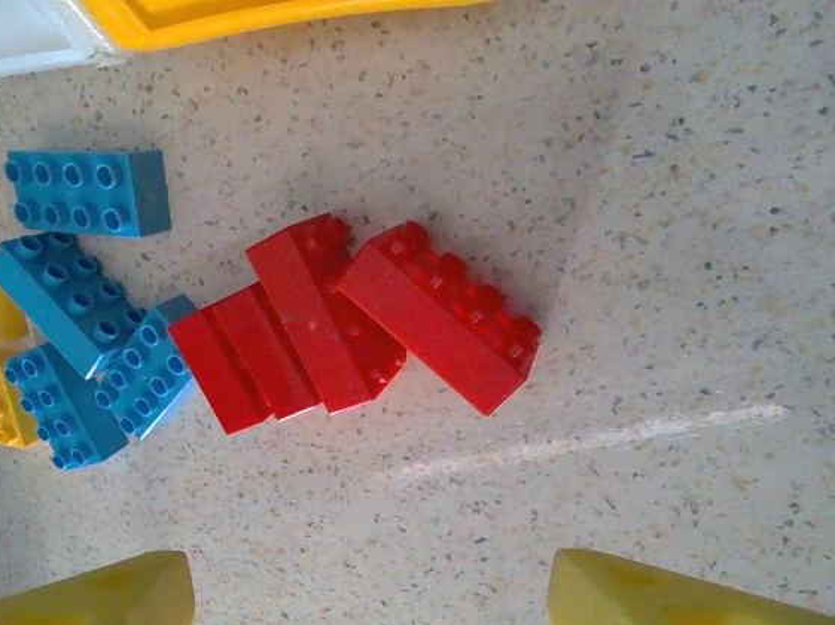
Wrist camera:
If this photo were printed on thin paper and viewed through the back against a light, would the red block seen at (453, 323) appear to the left or right of the blue brick seen at (76, 192)?
Left
To keep the red lego seen at (212, 357) from colliding with the blue brick seen at (76, 192), which sideways direction in the image should it not be moved, right or left?
Left
To start with the rightmost of the two items in the image, which should the arm pick up, the red lego seen at (212, 357) or the red block seen at (453, 323)?
The red block
